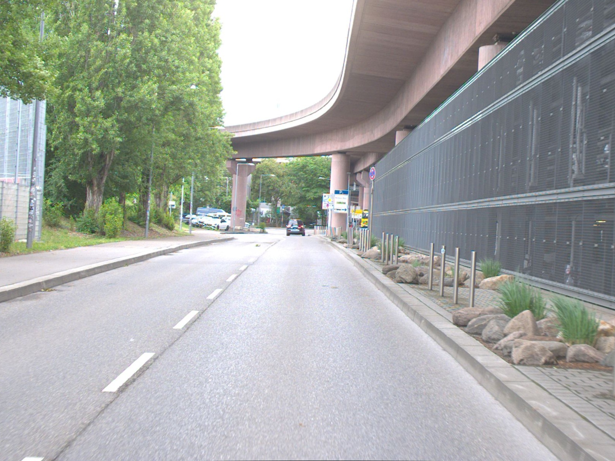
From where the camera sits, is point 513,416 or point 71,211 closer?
point 513,416

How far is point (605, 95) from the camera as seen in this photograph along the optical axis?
76.1 ft

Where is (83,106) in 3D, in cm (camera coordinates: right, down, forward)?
(-1080, -592, 6349)

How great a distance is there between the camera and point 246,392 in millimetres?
11500

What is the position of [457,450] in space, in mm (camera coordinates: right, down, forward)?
(1008, 1469, 8838)

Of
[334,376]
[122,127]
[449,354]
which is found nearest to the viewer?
[334,376]

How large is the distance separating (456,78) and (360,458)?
171 feet

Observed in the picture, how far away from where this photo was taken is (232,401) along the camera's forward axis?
10934 mm

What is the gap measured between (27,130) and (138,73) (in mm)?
6712

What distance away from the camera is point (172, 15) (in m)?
62.7

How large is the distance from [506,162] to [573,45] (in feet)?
30.0

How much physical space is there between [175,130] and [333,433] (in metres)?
59.9

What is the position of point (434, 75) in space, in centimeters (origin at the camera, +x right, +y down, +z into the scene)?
(685, -836, 7117)

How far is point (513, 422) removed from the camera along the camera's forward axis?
10.1 m

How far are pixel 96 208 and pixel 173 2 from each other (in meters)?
14.6

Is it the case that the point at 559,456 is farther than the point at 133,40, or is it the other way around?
the point at 133,40

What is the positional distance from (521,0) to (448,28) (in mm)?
21711

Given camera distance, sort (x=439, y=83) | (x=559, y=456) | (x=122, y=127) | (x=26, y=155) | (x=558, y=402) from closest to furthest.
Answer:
(x=559, y=456) < (x=558, y=402) < (x=26, y=155) < (x=122, y=127) < (x=439, y=83)

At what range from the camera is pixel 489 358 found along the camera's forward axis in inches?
515

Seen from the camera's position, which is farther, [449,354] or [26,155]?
[26,155]

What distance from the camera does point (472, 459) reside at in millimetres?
8526

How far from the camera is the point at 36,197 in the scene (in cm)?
4849

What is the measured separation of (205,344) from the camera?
1548cm
